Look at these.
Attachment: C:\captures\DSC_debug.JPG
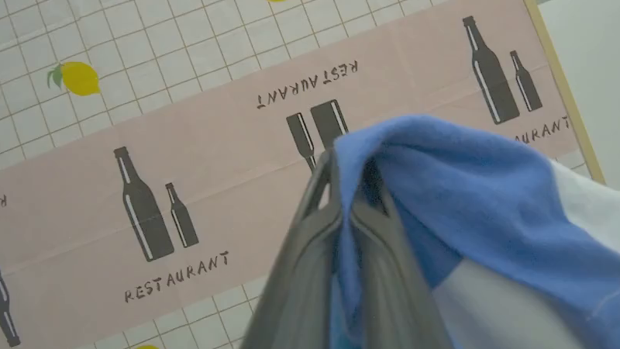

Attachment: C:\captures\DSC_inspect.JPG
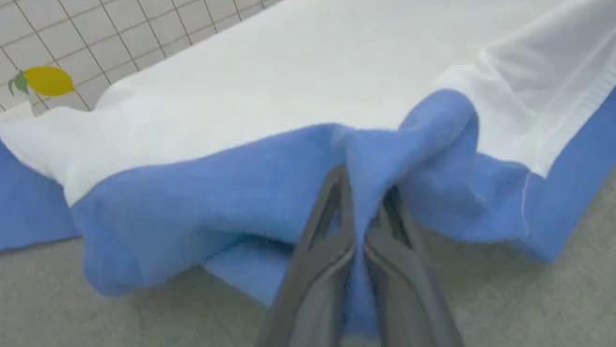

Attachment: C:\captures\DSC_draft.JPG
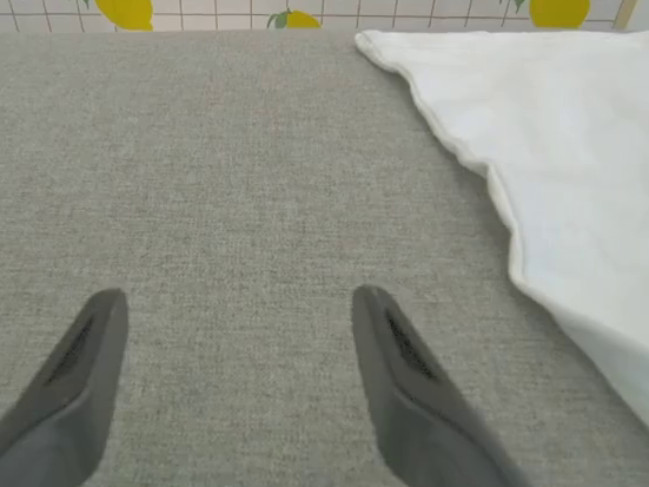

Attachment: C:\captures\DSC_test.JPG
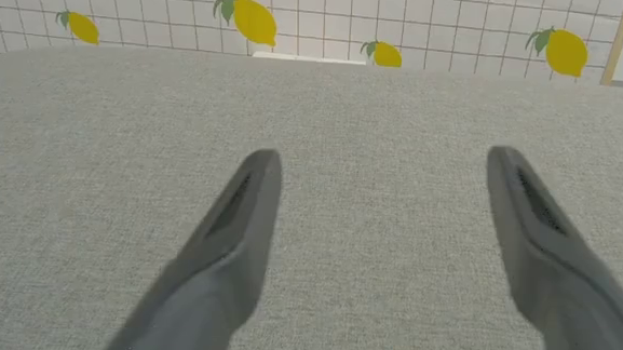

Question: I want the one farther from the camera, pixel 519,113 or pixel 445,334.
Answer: pixel 519,113

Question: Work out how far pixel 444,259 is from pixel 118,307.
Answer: 160 mm

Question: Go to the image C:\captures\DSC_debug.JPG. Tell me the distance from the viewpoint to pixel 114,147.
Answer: 597 mm

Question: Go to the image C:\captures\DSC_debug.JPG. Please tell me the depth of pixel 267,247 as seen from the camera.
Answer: 609 mm

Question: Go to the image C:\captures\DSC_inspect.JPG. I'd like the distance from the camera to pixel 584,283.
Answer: 159 mm

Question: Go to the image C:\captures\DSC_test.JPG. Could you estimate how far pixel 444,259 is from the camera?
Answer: 276 mm

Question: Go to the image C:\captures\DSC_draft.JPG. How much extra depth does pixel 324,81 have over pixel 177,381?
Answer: 129 mm

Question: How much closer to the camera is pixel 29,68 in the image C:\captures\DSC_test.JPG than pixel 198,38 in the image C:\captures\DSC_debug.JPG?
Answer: 104 mm

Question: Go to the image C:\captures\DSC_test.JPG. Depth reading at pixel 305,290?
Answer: 264 mm

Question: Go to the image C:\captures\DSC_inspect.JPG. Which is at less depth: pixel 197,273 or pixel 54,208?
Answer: pixel 197,273

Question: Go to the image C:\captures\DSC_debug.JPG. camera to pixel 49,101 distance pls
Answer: 591 mm

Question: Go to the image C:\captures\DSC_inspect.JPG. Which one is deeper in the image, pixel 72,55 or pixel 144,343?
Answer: pixel 72,55

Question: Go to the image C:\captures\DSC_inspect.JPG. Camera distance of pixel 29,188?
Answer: 238 mm

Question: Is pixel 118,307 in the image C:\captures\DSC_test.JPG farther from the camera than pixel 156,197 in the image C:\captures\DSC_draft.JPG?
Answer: yes

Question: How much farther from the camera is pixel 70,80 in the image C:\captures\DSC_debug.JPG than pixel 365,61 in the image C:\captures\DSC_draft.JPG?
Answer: 297 mm

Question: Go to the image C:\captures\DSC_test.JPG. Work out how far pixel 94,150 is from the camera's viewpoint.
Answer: 357 mm

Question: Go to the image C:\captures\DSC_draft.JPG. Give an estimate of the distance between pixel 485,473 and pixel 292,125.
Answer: 182 mm

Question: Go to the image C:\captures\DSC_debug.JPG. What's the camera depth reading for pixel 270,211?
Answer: 605 mm

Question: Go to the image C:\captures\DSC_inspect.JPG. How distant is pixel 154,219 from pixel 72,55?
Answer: 693 mm

